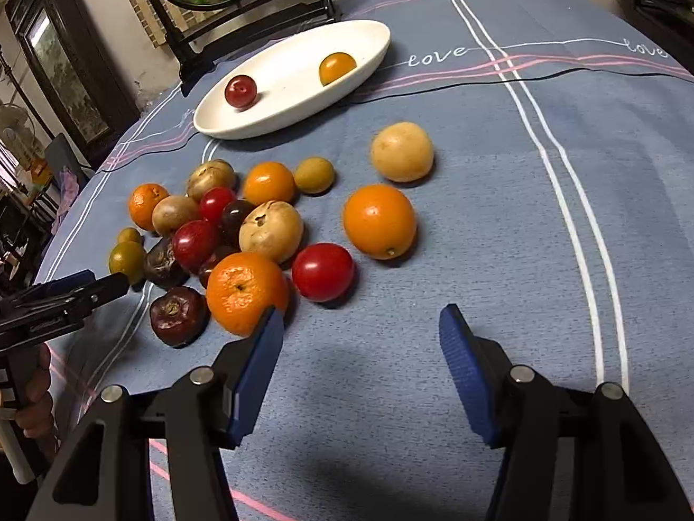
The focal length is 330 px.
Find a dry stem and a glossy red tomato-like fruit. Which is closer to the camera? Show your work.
Dry stem: pixel (177, 315), depth ≈ 17.5 cm
Glossy red tomato-like fruit: pixel (323, 271), depth ≈ 15.5 cm
Compare the depths: 15.5 < 17.5
Answer: glossy red tomato-like fruit
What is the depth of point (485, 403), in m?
0.067
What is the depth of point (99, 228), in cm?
33.7
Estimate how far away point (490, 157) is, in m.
0.195
